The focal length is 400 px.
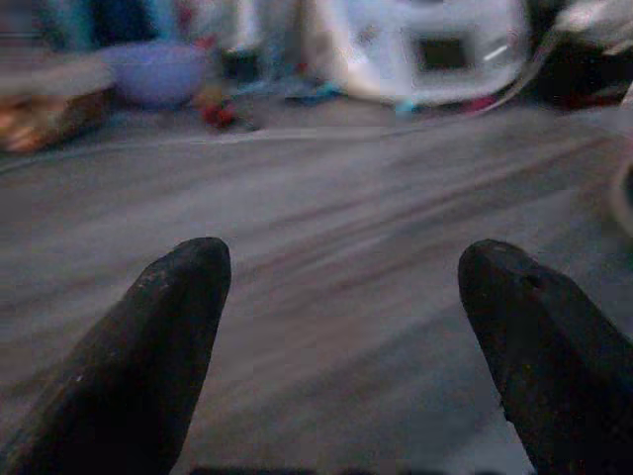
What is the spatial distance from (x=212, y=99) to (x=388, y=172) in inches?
10.95

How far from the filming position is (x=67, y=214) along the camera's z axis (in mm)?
329

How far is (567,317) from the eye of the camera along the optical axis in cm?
6.5

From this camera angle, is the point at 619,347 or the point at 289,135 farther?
the point at 289,135

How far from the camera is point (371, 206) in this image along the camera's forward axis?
1.118ft

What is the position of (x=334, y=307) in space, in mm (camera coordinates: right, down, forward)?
(8, 40, 237)

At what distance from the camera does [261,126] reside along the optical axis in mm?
499

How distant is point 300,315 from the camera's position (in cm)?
23.1

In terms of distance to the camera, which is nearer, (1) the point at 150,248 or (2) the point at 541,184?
(1) the point at 150,248

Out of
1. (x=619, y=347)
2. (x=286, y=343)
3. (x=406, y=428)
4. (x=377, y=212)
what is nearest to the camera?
(x=619, y=347)

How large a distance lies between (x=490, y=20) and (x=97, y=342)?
647mm

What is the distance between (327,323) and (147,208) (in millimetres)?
201

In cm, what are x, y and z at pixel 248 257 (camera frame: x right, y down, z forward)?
(-5.0, 1.3, 27.9)

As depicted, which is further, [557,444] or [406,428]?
[406,428]

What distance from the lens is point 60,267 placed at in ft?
0.89

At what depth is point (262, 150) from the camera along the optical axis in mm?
438

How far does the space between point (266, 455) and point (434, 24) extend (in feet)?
1.80

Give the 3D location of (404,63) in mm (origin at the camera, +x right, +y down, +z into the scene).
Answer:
(106, -223, 510)

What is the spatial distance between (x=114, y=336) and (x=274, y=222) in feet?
0.85

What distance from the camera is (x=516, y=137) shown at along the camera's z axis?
486 millimetres

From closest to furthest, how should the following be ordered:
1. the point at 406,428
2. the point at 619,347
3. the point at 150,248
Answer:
the point at 619,347 → the point at 406,428 → the point at 150,248

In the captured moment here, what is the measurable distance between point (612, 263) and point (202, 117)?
1.466 feet

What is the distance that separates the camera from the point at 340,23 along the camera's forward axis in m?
0.49
